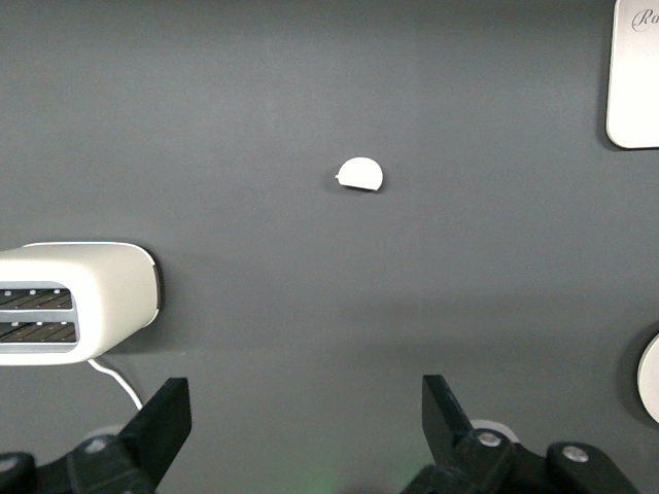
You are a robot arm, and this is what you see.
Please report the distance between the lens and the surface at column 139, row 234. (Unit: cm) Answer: roughly 61.6 cm
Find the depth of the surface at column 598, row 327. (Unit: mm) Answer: roughly 613 mm
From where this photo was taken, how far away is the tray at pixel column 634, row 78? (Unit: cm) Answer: roughly 54.9 cm
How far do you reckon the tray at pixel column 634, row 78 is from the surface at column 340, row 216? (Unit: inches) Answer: roughly 17.8 in
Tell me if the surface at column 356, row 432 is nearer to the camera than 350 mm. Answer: no
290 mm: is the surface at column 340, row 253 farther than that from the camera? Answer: yes
